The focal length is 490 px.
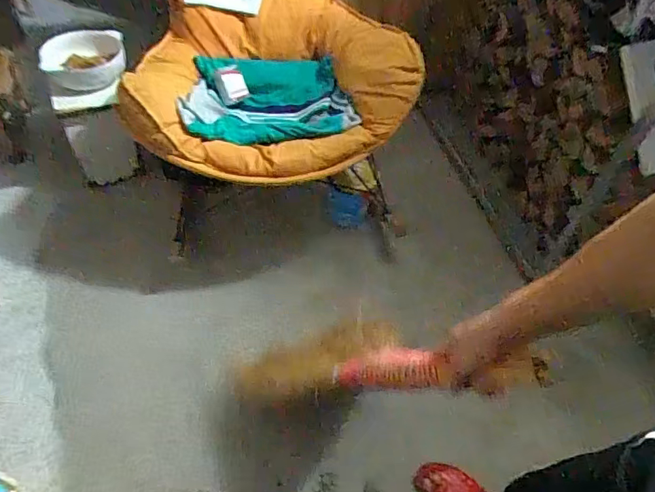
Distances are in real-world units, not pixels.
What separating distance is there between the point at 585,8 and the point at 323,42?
27.67 inches

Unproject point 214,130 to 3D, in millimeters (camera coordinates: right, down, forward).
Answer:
(-284, -289, 1235)

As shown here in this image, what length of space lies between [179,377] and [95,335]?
26.0 cm

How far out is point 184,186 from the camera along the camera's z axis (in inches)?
57.73

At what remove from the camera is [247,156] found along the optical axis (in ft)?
4.02

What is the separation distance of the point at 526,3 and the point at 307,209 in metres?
0.83

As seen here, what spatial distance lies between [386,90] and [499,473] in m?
0.94

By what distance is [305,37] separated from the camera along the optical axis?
143.9cm

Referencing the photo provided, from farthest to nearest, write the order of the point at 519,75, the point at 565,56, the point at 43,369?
the point at 519,75, the point at 565,56, the point at 43,369

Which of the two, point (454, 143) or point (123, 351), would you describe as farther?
point (454, 143)

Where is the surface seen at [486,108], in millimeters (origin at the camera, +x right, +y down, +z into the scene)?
(508, -439, 1569)

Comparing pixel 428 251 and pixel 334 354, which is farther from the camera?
pixel 428 251

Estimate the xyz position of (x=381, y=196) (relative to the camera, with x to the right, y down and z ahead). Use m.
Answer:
(0.168, -0.152, 1.517)

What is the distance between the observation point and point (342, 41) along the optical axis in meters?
1.36

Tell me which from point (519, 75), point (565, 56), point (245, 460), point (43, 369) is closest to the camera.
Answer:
point (245, 460)

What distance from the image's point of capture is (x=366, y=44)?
1.34m

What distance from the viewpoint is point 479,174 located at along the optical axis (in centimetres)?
156.5

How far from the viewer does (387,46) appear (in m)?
1.33

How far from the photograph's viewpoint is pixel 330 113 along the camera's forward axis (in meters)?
1.30

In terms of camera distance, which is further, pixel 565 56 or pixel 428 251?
pixel 428 251

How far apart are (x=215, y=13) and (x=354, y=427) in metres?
1.19

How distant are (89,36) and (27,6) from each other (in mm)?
1098
